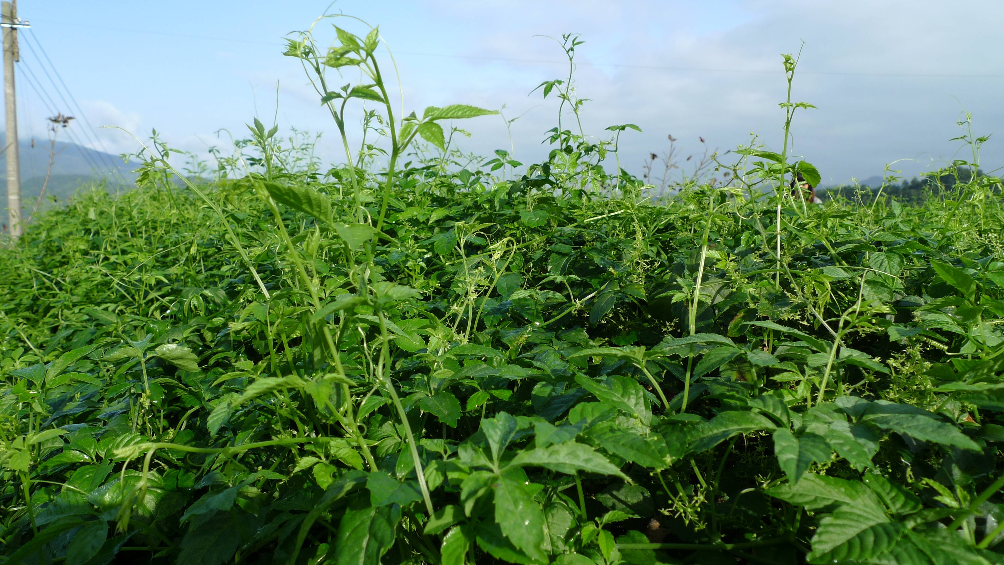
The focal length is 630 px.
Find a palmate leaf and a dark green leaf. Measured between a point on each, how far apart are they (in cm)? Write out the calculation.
Palmate leaf: at (916, 424), depth ~ 37.8 cm
Dark green leaf: at (567, 459), depth ~ 37.4 cm
Offset in the image plane ~ 20.9 cm
Depth offset = 37.8 - 37.4 = 0.4 cm
Total distance = sqrt(offset in the image plane**2 + depth offset**2) = sqrt(20.9**2 + 0.4**2) = 20.9 cm
